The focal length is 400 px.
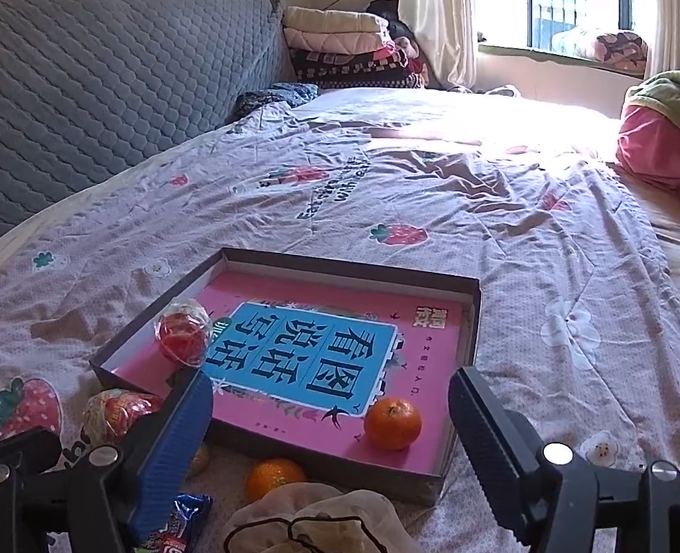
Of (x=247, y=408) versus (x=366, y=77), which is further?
(x=366, y=77)

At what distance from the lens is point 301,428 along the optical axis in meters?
0.28

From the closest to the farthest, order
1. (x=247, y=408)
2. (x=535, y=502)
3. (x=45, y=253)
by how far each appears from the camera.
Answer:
(x=535, y=502) → (x=247, y=408) → (x=45, y=253)

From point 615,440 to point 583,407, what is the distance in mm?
42

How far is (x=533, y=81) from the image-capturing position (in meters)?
2.30

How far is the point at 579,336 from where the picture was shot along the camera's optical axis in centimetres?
33.8

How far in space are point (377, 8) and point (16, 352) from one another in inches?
109.32

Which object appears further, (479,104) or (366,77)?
(366,77)

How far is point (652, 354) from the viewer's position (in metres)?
0.29

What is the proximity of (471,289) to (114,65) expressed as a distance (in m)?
1.03

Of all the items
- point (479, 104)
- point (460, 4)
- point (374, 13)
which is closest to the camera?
point (479, 104)

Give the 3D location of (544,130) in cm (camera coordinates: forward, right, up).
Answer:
(90.6, 54.0, 38.2)

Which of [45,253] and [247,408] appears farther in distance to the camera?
[45,253]

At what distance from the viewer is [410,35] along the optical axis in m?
2.11

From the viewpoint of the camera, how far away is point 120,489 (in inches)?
2.58

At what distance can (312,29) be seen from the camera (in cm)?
170.2

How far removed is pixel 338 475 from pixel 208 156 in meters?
0.77

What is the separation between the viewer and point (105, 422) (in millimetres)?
228

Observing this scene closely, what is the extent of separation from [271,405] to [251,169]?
1.845 ft

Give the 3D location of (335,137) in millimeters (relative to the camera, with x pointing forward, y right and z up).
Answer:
(902, -9, 325)

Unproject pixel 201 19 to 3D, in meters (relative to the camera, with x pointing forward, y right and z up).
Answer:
(1.145, -0.488, 0.910)

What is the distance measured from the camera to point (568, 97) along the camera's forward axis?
2272 millimetres

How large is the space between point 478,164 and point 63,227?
0.78 metres
